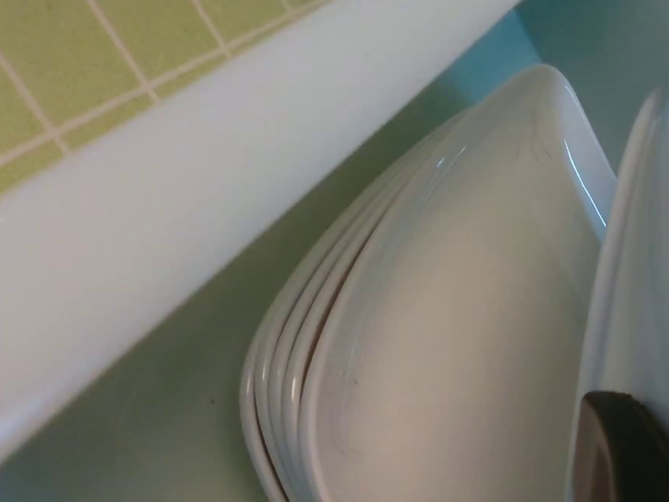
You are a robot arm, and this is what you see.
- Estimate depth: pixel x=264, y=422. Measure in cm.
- Around 18.2 centimeters.
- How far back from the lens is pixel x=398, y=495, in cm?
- Around 21.6 centimeters.
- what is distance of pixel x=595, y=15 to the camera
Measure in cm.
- Around 36.0 centimeters.
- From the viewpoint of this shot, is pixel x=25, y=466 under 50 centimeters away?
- Yes.
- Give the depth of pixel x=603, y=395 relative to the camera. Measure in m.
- Around 0.111 meters.
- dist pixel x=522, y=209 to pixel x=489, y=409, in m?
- Around 0.093 meters.
